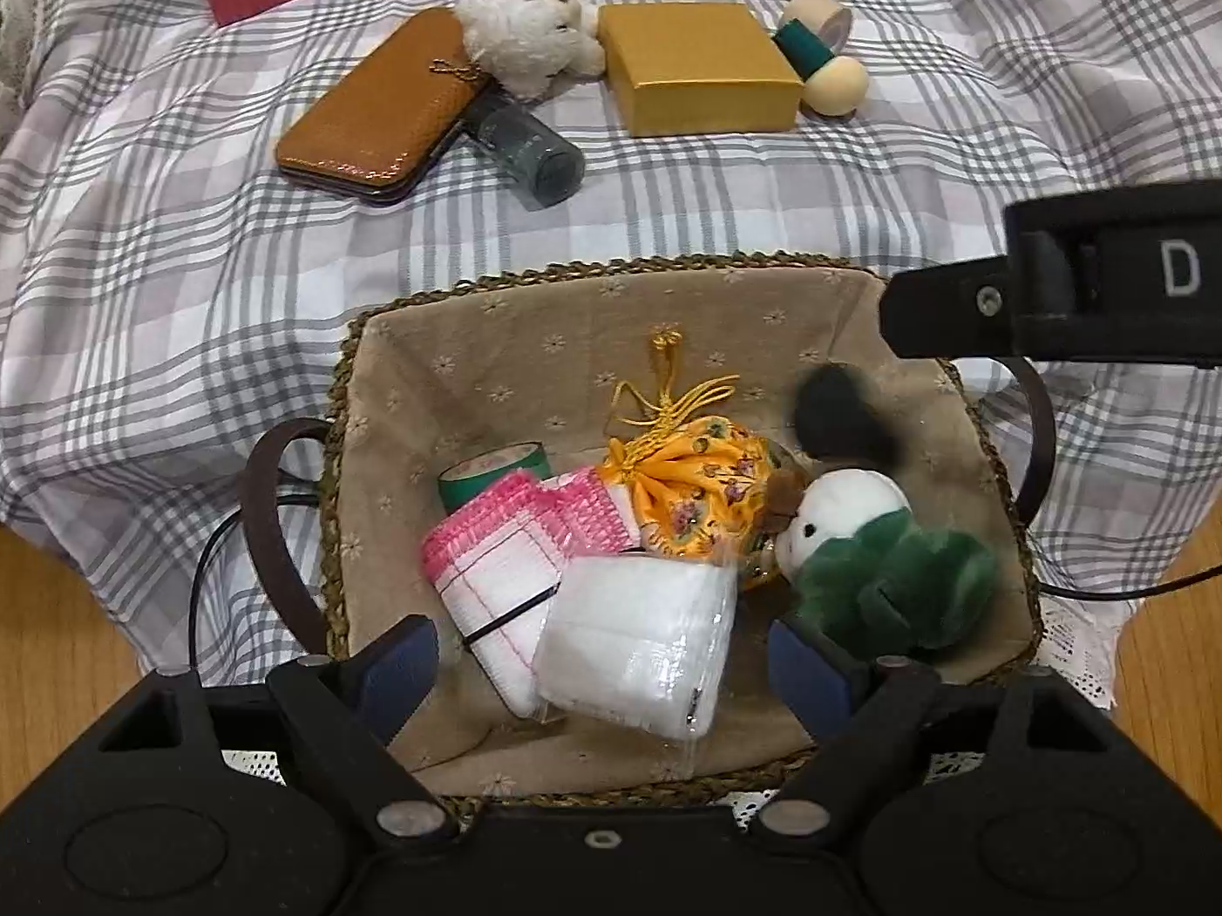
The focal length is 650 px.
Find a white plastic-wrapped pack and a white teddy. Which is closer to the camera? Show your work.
White plastic-wrapped pack: at (635, 648), depth ≈ 17.0 cm
White teddy: at (531, 38), depth ≈ 25.3 cm
Depths: 17.0 < 25.3
Closer: white plastic-wrapped pack
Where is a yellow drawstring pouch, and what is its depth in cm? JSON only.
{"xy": [688, 491], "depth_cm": 25.9}
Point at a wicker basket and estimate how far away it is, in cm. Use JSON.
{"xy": [566, 277], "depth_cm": 24.8}
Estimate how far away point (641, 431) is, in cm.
30.0
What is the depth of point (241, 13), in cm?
32.8
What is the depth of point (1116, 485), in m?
0.30
